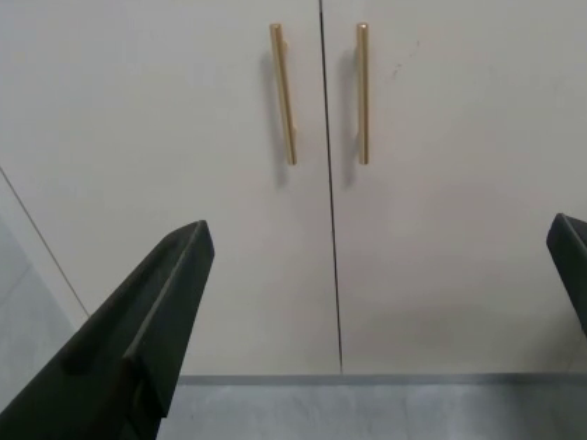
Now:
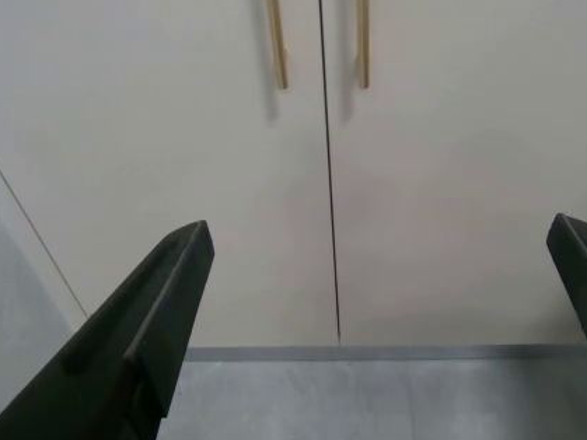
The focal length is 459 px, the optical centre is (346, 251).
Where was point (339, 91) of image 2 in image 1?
[342, 162]
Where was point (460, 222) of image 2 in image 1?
[452, 268]
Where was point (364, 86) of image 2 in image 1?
[365, 162]
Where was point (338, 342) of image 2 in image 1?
[339, 370]
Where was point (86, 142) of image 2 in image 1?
[113, 203]
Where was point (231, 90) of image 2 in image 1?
[245, 161]
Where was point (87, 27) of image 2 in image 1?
[119, 111]
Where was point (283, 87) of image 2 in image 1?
[292, 161]
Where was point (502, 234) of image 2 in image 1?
[490, 278]
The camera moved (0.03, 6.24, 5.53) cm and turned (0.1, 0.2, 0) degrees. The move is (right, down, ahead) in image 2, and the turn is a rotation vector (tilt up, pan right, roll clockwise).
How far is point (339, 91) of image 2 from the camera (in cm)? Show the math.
Match in image 1: (342, 162)
Lens distortion: small
Corrected for the turn = (342, 162) rotated by (-0.1, -0.2, 0) degrees = (340, 163)
Parallax in y = 163 - 91 = 72 px
Pixels from centre = 163 - 251 = -88 px
Depth = (focal length * move down - pixels from centre * move ahead) / parallax = (459 * 6.24 - (-88) * 5.53) / 72 = (2864.16 - (-486.64)) / 72 = 3350.8 / 72 = 46.5 cm
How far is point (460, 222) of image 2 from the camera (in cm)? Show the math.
Match in image 1: (452, 268)
Lens distortion: small
Corrected for the turn = (452, 268) rotated by (-0.1, -0.2, 0) degrees = (450, 269)
Parallax in y = 269 - 222 = 47 px
Pixels from centre = 269 - 251 = 18 px
Depth = (focal length * move down - pixels from centre * move ahead) / parallax = (459 * 6.24 - 18 * 5.53) / 47 = (2864.16 - 99.54) / 47 = 2764.62 / 47 = 58.8 cm
